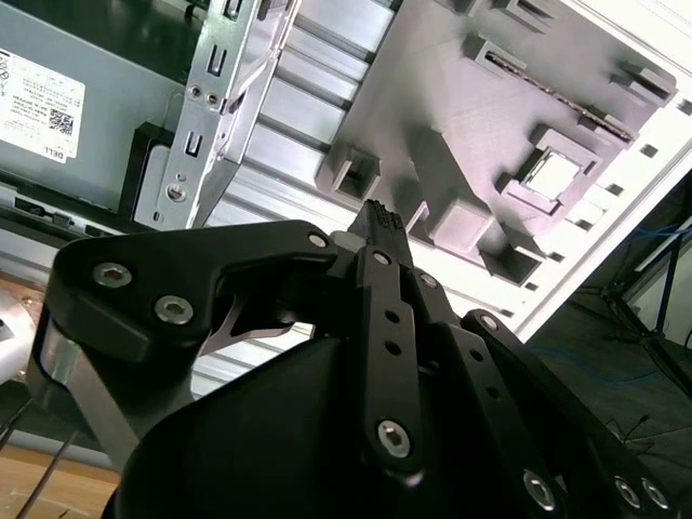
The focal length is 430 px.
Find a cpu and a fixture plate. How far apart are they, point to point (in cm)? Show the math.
Cpu: pixel (555, 173), depth ≈ 35.3 cm
Fixture plate: pixel (454, 64), depth ≈ 32.2 cm
Gap in the image plane ≈ 11.9 cm
Depth gap = 35.3 − 32.2 = 3.1 cm
Straight-line distance = √(gap in the image plane² + depth gap²) = √(11.9² + 3.1²) = 12.3 cm
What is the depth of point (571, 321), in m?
1.56
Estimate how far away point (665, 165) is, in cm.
37.0
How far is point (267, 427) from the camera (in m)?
0.07
